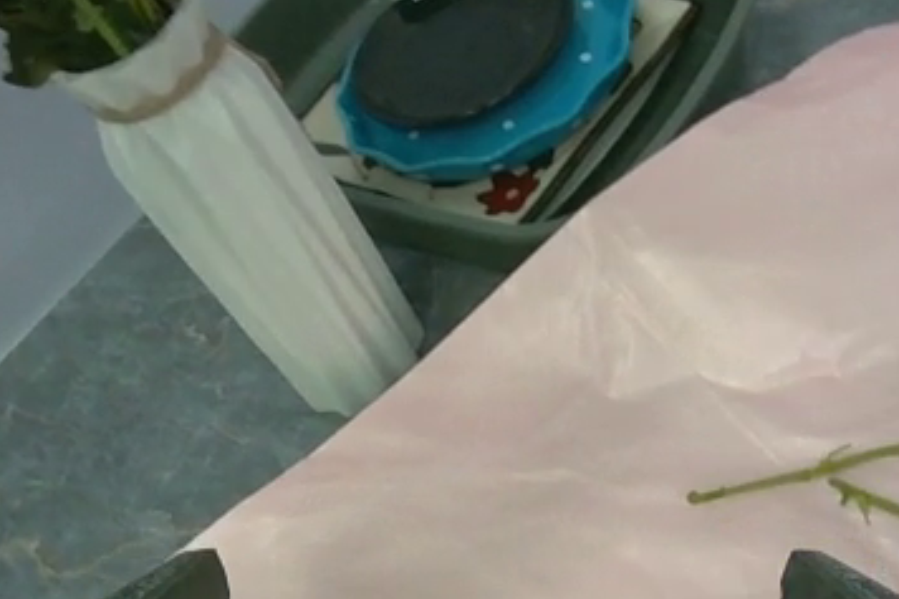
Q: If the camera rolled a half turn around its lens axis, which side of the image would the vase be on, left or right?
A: right
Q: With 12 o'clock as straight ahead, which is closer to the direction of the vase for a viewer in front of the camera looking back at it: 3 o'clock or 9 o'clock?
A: 3 o'clock
